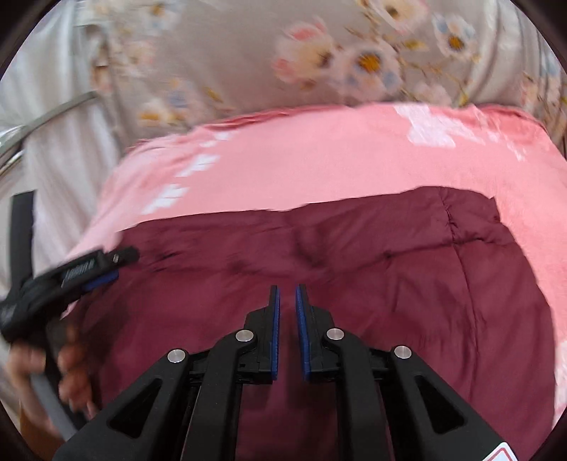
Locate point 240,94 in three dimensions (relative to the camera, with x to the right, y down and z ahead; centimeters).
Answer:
(-13.5, -42.6, 53.7)

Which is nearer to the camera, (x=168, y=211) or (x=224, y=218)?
(x=224, y=218)

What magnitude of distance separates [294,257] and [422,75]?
0.660 metres

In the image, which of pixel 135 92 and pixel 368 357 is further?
pixel 135 92

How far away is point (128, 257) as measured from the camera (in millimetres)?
175

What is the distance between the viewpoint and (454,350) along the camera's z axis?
0.090 m

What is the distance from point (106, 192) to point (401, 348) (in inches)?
27.51

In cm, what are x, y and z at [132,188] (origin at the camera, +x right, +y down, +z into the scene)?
(-38.7, -12.9, 44.5)

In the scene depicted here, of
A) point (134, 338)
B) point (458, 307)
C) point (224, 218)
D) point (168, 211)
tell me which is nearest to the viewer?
point (458, 307)

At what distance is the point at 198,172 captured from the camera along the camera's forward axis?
1.255 feet

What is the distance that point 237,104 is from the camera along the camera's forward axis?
566 millimetres

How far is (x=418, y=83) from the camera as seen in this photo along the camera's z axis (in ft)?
1.411

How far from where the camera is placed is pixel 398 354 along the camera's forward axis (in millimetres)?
62

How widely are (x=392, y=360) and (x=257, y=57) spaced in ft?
2.098

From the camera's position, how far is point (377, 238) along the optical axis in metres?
0.166

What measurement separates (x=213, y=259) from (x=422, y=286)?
17.4cm

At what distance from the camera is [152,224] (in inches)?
10.52

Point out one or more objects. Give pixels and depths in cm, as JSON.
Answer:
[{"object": "pink blanket", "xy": [337, 163], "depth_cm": 28.7}]
